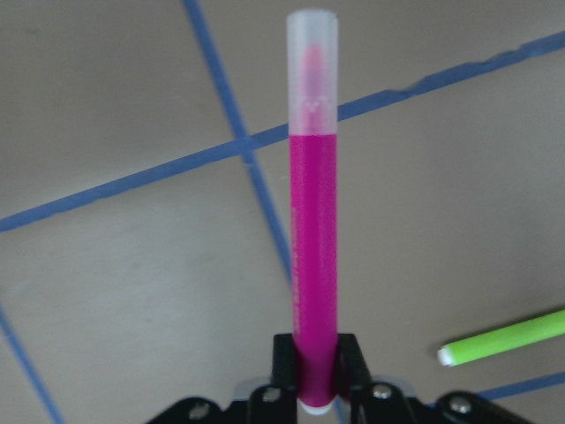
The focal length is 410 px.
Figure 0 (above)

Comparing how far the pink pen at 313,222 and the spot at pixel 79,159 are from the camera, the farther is the spot at pixel 79,159.
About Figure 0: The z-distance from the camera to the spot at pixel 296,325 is 142 mm.
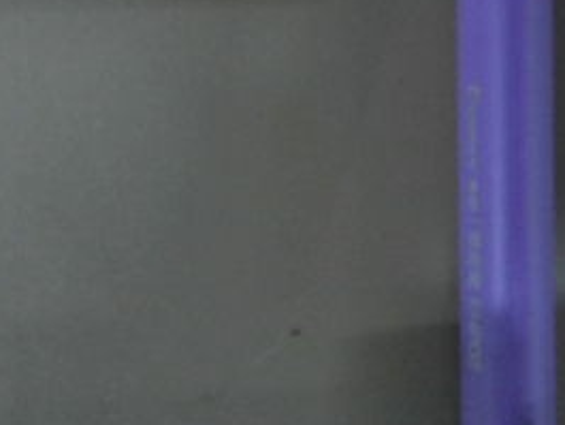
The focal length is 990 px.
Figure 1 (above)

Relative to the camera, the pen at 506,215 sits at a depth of 155 mm.
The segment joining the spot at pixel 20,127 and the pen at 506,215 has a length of 82 mm.
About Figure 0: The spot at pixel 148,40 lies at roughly 266 mm from the camera.
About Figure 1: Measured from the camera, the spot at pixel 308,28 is 165 mm away.
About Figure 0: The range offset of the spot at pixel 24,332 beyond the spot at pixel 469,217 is 43 mm.
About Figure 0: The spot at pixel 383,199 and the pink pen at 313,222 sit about 162 mm from each other.
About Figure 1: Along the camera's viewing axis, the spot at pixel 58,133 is 172 mm out.
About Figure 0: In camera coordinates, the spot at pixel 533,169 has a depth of 273 mm.
